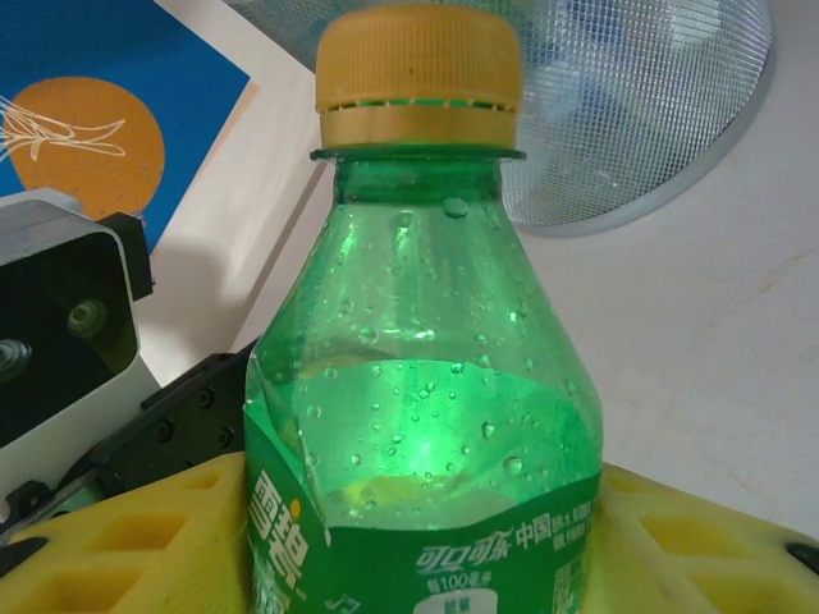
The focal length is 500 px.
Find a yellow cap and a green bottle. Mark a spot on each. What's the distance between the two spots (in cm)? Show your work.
Yellow cap: at (407, 73), depth ≈ 6.3 cm
Green bottle: at (425, 431), depth ≈ 6.2 cm
Gap in the image plane ≈ 4.5 cm
Depth gap = 6.3 - 6.2 = 0.1 cm
Distance = sqrt(gap in the image plane^2 + depth gap^2) = sqrt(4.5^2 + 0.1^2) = 4.5 cm
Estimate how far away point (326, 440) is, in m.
0.062
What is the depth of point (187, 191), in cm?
64.1
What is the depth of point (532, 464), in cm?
6.4
